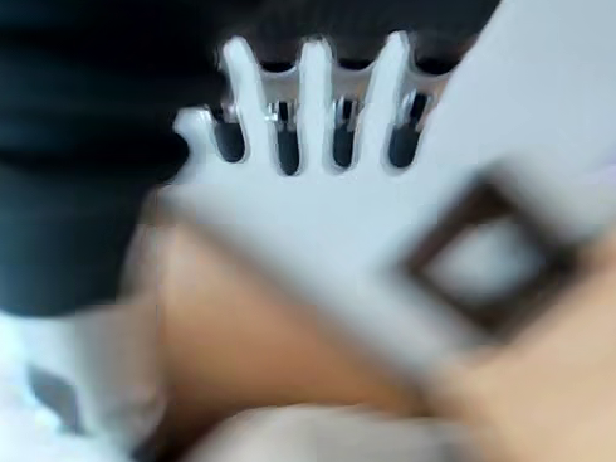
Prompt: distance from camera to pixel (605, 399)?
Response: 553 mm.

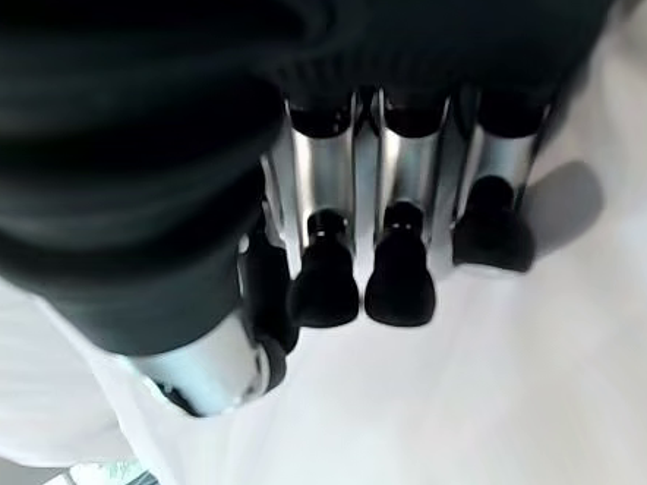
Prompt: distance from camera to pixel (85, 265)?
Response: 63 mm.

